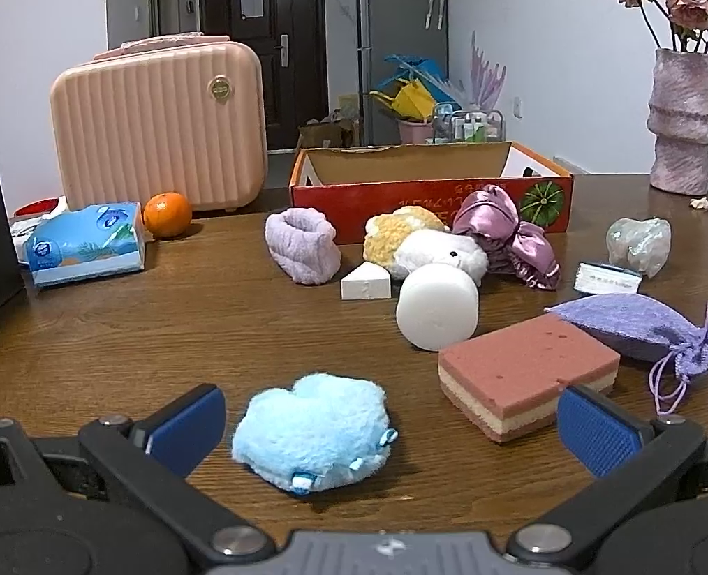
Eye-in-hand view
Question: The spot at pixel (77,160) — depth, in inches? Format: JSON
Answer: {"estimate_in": 25.8}

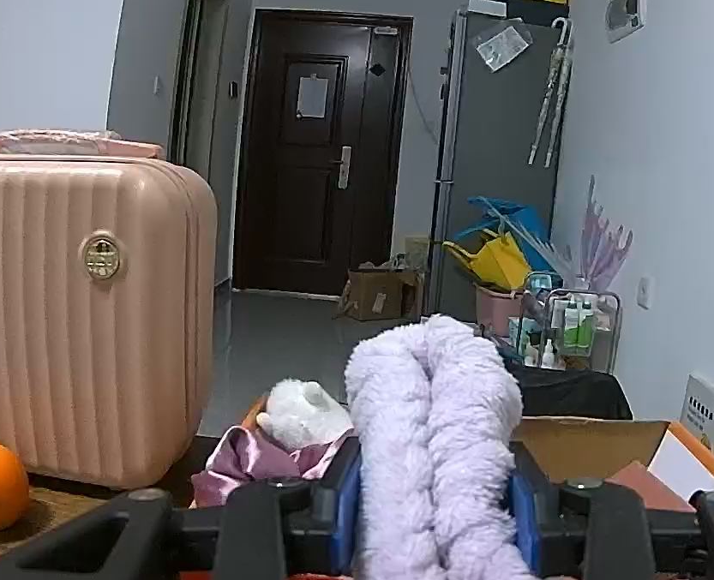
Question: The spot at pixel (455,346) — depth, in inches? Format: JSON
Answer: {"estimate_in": 6.2}

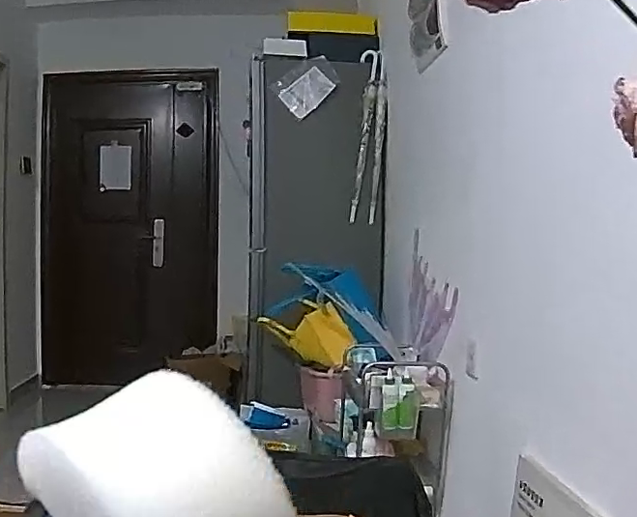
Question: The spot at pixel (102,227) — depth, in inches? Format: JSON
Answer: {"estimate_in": 182.4}

